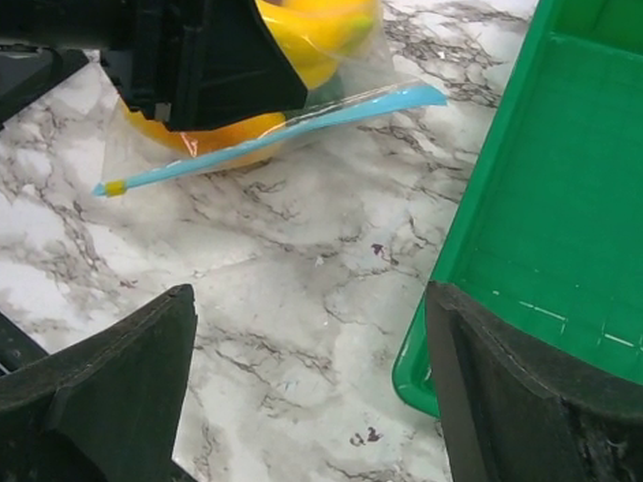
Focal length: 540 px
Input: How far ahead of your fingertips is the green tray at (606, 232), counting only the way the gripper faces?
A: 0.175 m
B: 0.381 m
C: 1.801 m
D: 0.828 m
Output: A
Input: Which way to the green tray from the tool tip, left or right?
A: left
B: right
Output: B
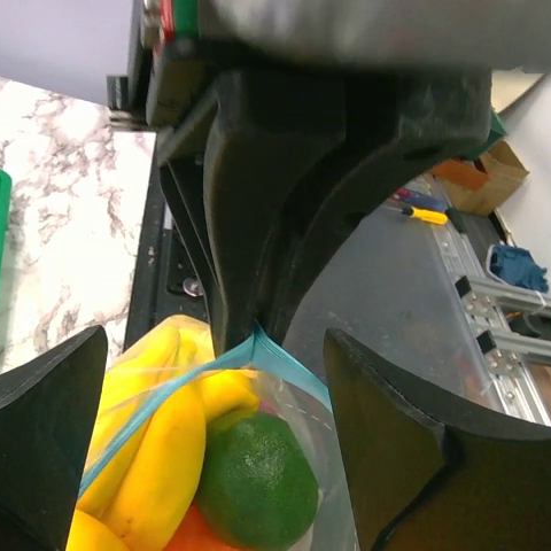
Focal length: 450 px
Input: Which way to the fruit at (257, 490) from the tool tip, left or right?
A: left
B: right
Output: B
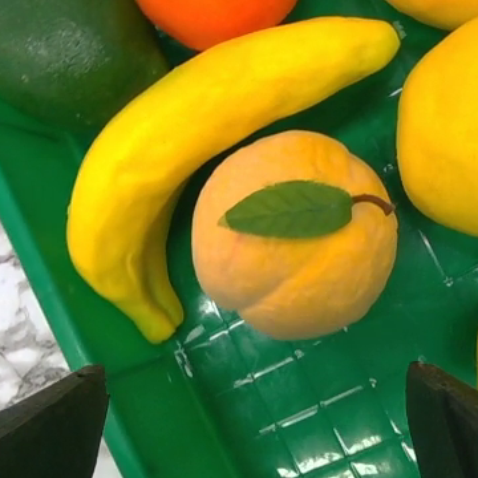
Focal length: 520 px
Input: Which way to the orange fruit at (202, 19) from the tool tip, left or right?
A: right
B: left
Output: B
